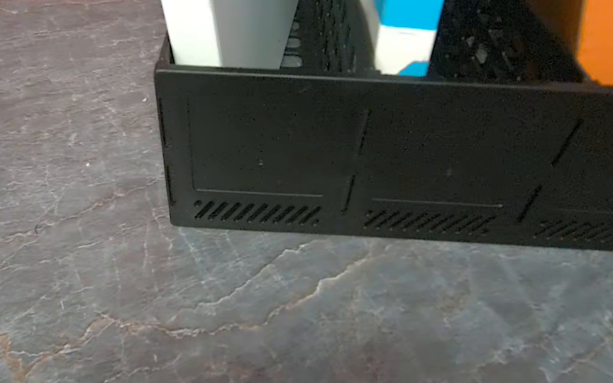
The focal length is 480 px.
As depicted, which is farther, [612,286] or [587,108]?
[612,286]

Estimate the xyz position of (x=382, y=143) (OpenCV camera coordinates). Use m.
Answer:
(0.030, -0.020, 0.209)

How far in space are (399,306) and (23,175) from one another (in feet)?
0.69

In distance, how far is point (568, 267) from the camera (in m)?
0.26

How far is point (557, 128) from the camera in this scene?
20.8 cm

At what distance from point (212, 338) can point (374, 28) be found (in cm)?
14.1

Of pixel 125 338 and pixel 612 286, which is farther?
pixel 612 286

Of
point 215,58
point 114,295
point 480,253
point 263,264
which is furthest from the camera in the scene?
point 480,253

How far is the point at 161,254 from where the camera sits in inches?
9.07

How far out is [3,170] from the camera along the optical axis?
0.25 meters

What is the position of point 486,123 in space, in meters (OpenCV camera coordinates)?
(0.071, -0.026, 0.205)

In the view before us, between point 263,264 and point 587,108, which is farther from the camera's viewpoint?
point 263,264

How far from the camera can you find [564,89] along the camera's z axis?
197 millimetres

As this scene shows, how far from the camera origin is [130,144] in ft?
0.91

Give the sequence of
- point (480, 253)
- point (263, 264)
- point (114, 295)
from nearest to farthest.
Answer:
1. point (114, 295)
2. point (263, 264)
3. point (480, 253)

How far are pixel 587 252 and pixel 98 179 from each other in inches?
10.15

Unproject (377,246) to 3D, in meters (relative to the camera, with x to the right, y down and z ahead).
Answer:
(0.033, 0.025, 0.250)

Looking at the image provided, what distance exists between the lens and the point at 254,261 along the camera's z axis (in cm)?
23.5

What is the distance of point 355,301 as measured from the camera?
0.23 m

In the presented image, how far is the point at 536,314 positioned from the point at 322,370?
103 millimetres

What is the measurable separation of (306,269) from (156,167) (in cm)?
10.4

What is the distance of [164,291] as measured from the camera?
218 millimetres

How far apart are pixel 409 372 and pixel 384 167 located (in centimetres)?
8.0
